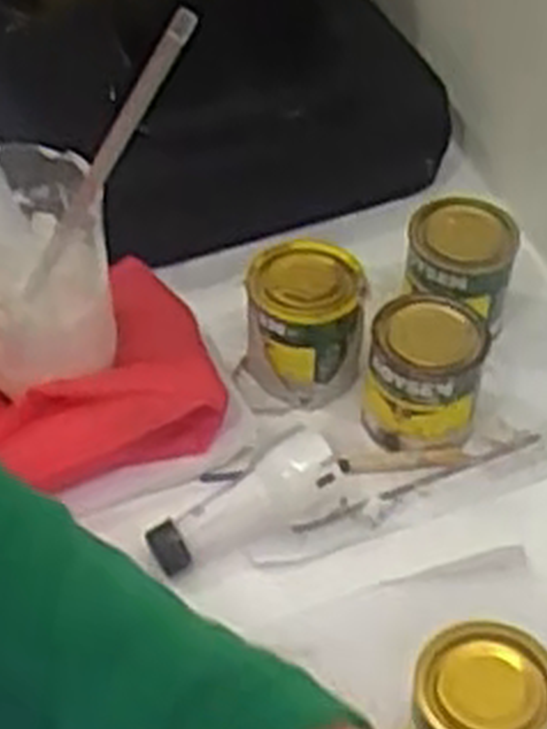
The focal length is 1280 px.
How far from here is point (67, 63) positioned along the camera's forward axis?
0.986m

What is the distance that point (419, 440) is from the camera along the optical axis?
79.3 centimetres

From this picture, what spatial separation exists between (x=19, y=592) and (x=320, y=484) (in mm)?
407

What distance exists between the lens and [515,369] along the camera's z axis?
84.7 cm

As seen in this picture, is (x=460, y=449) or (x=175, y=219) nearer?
(x=460, y=449)

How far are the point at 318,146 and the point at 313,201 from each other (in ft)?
0.138

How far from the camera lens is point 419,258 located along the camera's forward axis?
32.35 inches

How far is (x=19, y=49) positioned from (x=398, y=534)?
50.4 cm

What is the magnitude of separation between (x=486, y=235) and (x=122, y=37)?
30.3 centimetres

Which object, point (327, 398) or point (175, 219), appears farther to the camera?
point (175, 219)

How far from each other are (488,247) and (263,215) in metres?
0.189

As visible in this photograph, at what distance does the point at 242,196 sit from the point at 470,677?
17.58 inches

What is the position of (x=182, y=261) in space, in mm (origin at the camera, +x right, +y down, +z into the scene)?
(-62, -71, 901)

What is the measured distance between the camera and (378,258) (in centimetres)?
95.1

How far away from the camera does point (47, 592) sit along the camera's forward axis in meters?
0.346

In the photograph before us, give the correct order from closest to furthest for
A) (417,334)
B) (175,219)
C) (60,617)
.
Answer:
(60,617) → (417,334) → (175,219)

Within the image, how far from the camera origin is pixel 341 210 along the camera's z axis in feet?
3.144

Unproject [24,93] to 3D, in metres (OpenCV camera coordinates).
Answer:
(-0.188, -0.204, 1.005)

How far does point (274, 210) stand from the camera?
942 mm

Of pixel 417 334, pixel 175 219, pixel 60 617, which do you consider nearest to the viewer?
pixel 60 617

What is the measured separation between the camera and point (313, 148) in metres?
0.935

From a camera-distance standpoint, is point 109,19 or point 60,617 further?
point 109,19

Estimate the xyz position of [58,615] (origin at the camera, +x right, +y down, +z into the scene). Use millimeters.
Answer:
(-58, 67, 342)
